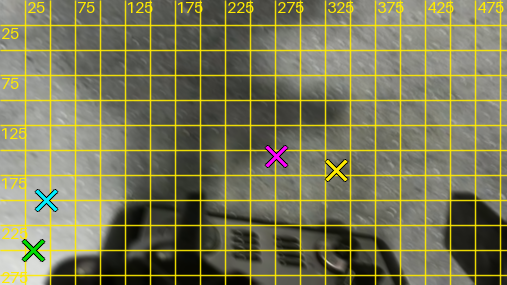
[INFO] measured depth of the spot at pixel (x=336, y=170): 41.4 cm.
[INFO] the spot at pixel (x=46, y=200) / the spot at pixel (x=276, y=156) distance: 21.8 cm.
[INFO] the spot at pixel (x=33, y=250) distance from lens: 43.8 cm.
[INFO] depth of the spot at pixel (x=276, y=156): 40.2 cm.
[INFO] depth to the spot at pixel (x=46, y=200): 41.0 cm.
